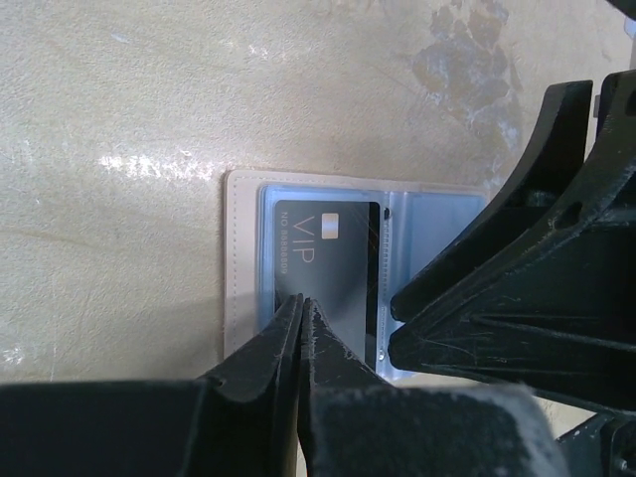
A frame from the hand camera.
pixel column 261, row 92 vs pixel column 45, row 460 farther ... Pixel column 261, row 92.
depth to pixel column 281, row 97 ... 15.8 cm.
pixel column 79, row 22 depth ... 12.0 cm.
distance from camera to pixel column 479, row 162 ... 23.0 cm.
proximity winner pixel column 617, row 217 vs pixel column 170, row 335 ... Pixel column 617, row 217.
